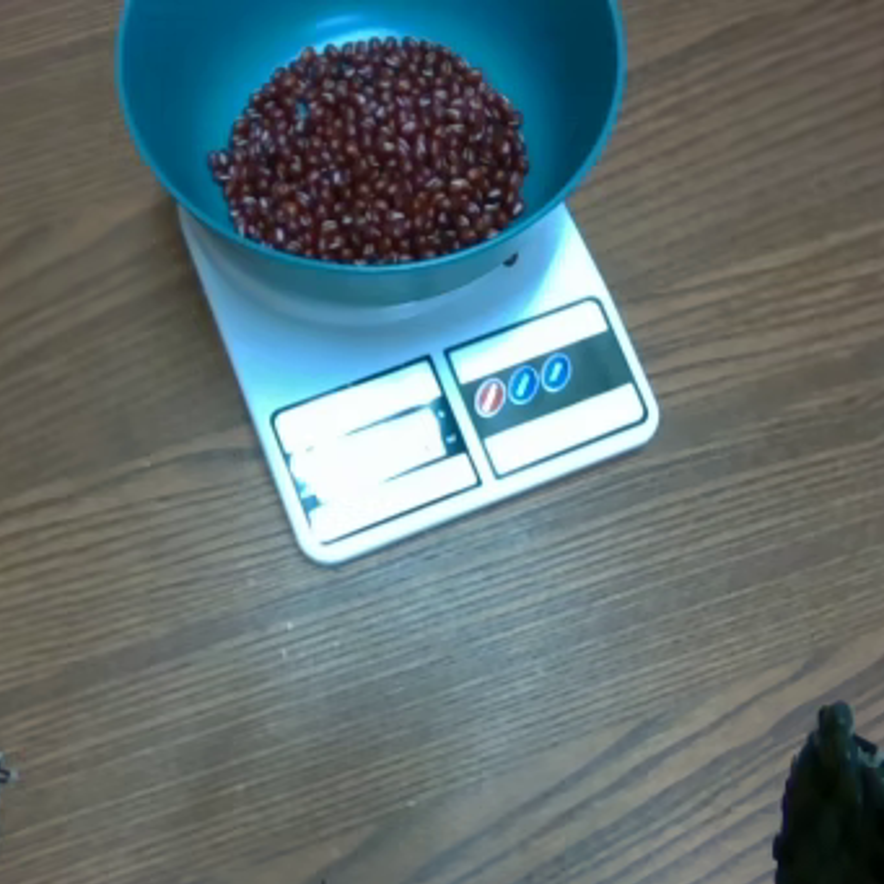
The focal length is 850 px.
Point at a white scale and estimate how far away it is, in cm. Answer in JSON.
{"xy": [436, 403], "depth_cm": 33.0}
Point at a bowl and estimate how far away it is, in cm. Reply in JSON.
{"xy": [200, 47], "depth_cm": 31.0}
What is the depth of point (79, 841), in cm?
30.3
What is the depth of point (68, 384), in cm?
35.0
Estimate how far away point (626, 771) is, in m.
0.314
